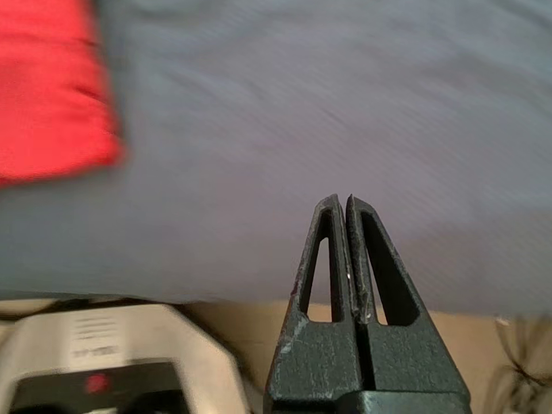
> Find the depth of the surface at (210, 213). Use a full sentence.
The surface at (210, 213) sits 0.352 m from the camera.
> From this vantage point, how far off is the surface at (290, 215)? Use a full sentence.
The surface at (290, 215) lies at roughly 0.348 m from the camera.
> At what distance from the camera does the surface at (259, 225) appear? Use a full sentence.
From where the picture was taken, the surface at (259, 225) is about 0.349 m away.
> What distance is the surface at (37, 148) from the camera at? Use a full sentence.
The surface at (37, 148) lies at roughly 0.338 m from the camera.
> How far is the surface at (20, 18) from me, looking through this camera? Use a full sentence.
Along the camera's viewing axis, the surface at (20, 18) is 0.338 m out.
